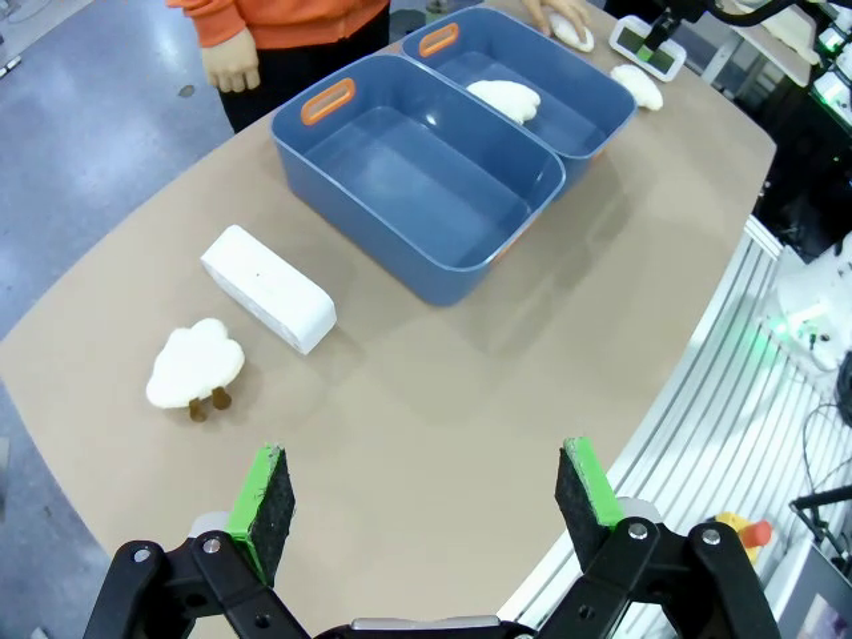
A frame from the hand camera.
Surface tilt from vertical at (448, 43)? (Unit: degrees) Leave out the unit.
6
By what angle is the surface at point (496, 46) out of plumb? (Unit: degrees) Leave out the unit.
3
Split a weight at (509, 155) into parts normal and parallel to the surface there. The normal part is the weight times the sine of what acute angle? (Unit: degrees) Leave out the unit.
5
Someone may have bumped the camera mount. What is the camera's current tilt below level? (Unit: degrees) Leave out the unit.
67
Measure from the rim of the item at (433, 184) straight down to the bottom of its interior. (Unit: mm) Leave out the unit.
86
